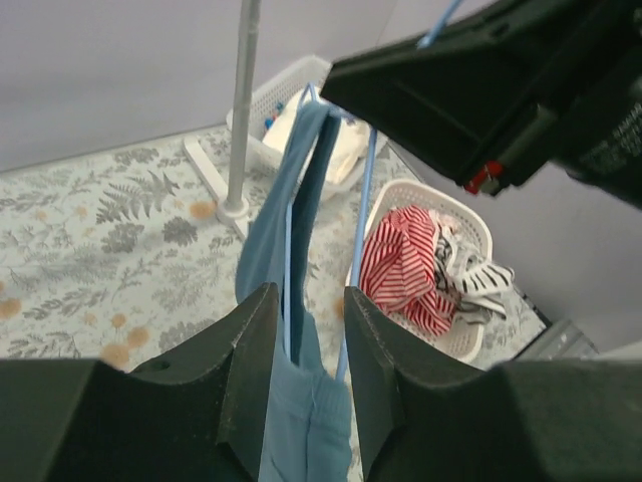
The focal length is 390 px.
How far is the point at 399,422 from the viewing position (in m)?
0.054

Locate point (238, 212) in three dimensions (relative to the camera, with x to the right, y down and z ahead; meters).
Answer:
(-0.134, -0.058, 0.705)

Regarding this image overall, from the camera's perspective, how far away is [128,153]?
74.2 centimetres

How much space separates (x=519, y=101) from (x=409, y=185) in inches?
25.10

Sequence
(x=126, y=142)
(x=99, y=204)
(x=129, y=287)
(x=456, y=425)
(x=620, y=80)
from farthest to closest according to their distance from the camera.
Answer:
(x=126, y=142) > (x=99, y=204) > (x=129, y=287) > (x=620, y=80) > (x=456, y=425)

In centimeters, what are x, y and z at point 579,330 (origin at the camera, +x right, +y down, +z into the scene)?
(55.7, 18.0, 81.4)

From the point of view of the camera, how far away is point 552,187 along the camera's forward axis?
753 millimetres

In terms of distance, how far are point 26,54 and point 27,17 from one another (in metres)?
0.053

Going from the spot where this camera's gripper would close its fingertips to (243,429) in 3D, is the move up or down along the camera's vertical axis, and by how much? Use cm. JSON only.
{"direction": "down", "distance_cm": 1.8}

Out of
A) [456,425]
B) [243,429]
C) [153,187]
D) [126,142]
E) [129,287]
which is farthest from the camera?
[126,142]

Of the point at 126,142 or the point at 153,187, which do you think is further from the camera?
the point at 126,142

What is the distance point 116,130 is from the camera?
0.734 meters

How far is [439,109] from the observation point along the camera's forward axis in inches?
7.10

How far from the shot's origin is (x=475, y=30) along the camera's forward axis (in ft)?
0.534

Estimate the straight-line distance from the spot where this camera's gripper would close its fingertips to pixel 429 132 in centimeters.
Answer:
10.0

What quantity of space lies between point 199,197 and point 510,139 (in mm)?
636

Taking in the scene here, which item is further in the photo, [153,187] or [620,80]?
[153,187]

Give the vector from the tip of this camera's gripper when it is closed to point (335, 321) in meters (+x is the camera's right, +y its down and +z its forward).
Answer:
(0.039, 0.113, 0.520)

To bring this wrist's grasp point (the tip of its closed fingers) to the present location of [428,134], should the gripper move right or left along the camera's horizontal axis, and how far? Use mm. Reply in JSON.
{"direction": "right", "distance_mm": 57}

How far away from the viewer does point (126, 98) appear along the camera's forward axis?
0.699 metres

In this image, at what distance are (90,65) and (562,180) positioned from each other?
84.8cm

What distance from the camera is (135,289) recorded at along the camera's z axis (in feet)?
1.980

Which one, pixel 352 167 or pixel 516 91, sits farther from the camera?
pixel 352 167

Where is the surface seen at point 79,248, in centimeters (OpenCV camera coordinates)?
(-36.7, 0.6, 61.4)

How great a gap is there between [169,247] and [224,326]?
60.2cm

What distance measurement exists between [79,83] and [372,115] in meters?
0.630

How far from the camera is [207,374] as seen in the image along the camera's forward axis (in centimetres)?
6.6
